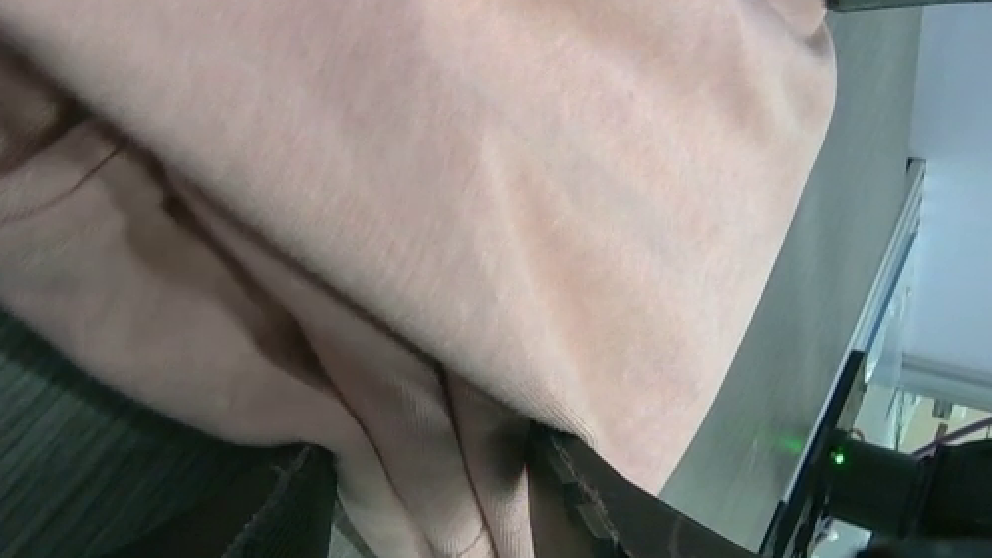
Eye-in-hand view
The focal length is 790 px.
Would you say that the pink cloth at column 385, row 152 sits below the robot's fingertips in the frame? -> No.
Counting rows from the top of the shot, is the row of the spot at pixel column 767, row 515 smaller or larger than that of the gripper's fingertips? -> Larger.
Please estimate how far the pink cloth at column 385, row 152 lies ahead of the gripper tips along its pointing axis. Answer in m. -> 0.011 metres.
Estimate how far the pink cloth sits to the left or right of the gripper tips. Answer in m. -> 0.006 metres left.
